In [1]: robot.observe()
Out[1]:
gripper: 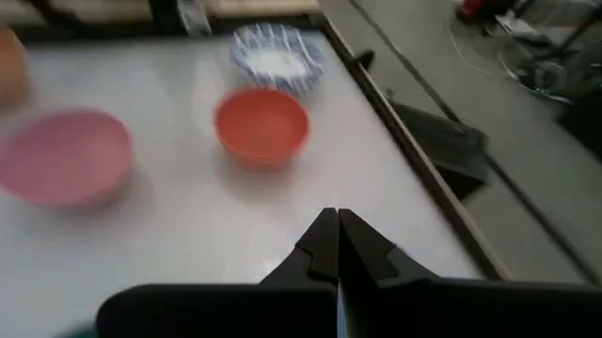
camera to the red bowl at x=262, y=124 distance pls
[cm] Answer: about 57.1 cm
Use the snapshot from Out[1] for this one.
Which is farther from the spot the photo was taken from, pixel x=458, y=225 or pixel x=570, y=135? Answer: pixel x=570, y=135
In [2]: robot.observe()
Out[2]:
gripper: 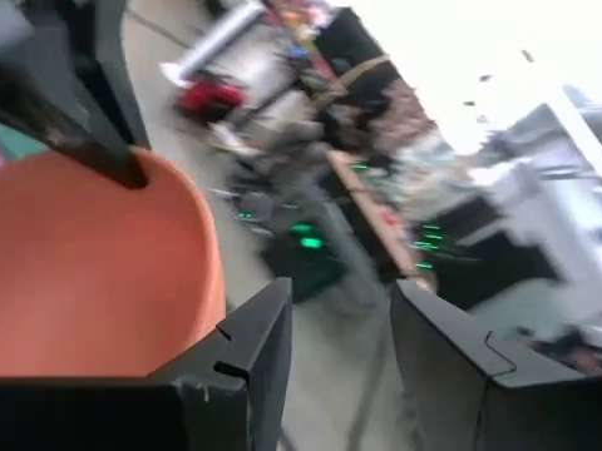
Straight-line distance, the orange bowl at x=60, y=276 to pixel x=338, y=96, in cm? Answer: about 349.0 cm
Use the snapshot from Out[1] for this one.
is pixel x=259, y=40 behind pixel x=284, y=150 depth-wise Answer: yes
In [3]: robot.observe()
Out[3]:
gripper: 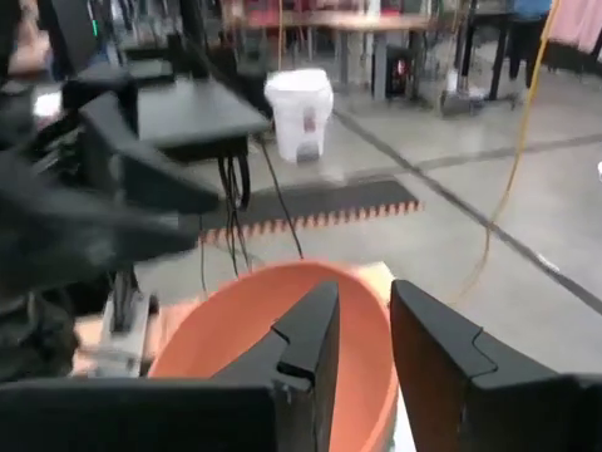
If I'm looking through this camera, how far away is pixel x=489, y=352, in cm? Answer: about 6.4 cm
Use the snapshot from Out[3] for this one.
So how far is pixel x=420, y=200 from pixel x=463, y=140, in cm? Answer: about 118.5 cm
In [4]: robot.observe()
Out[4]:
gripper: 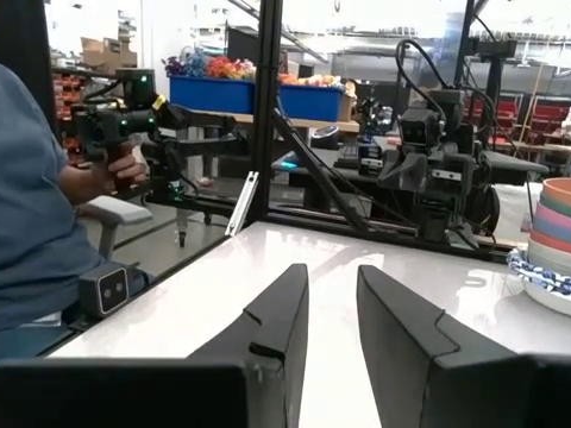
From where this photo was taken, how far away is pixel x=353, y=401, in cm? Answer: about 33.8 cm
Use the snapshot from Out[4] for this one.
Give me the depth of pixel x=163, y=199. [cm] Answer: about 85.7 cm
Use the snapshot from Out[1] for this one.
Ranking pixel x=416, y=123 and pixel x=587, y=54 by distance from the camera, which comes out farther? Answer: pixel x=587, y=54
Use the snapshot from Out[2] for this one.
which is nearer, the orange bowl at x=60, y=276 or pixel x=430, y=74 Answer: the orange bowl at x=60, y=276
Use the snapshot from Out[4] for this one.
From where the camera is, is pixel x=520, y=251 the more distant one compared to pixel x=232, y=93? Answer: no
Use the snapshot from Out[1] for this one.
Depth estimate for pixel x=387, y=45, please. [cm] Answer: about 231.6 cm
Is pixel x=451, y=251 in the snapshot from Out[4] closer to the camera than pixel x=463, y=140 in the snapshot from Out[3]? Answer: yes
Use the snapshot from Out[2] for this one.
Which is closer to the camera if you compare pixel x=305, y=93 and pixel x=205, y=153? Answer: pixel x=205, y=153
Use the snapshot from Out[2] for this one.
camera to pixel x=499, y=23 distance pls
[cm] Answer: about 330.3 cm
